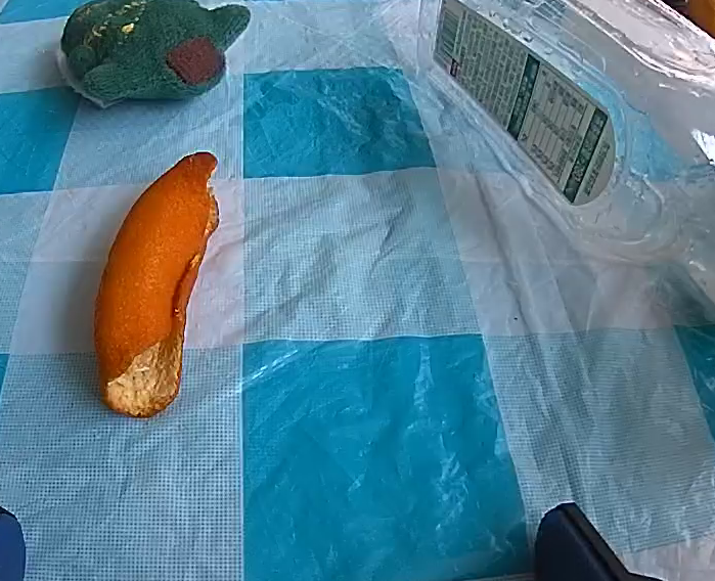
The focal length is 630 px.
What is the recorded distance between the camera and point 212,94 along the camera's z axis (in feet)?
0.643

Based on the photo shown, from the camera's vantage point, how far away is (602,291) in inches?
6.13

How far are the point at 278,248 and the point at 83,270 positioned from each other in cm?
4.9

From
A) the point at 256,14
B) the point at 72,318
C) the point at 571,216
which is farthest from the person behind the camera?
the point at 256,14

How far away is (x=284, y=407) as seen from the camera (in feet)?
0.418

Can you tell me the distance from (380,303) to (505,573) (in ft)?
0.220

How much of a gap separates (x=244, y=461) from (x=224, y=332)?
0.032 meters

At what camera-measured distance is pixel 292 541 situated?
0.359ft

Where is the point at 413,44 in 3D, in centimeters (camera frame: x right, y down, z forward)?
(2.3, -9.2, 22.5)

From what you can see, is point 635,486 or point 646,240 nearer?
point 635,486

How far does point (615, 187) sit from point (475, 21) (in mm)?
62

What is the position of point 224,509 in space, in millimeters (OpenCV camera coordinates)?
(-24, 41, 112)

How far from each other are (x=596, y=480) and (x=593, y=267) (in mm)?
61

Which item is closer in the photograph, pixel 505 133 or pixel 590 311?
pixel 590 311

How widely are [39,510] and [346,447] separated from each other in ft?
0.206

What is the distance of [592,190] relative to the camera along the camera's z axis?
149 mm

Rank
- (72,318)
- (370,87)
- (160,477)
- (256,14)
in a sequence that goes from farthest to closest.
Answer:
(256,14) → (370,87) → (72,318) → (160,477)

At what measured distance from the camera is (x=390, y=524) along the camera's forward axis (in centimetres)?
11.3

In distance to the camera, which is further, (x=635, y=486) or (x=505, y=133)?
(x=505, y=133)

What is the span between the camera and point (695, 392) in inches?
5.45

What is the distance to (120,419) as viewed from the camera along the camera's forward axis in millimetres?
122

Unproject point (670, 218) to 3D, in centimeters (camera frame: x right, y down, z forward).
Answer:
(7.6, -1.8, 13.9)

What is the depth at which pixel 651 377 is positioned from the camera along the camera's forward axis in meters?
0.140
